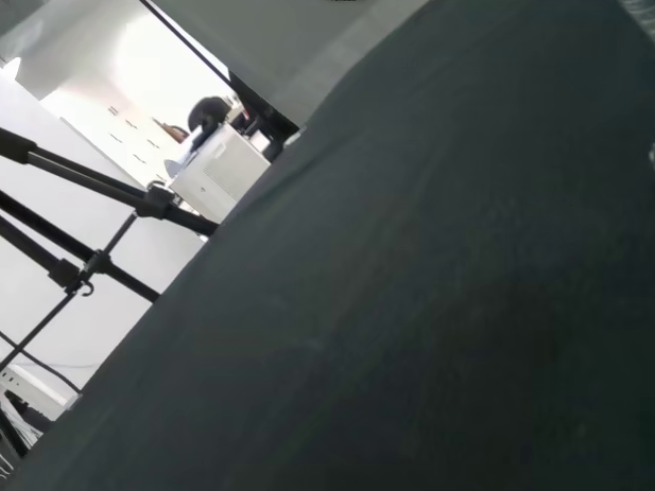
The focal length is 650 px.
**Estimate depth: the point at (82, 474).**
410 mm

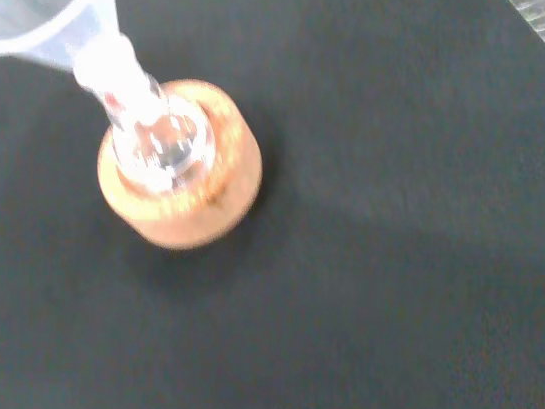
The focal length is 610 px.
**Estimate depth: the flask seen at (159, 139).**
268 mm

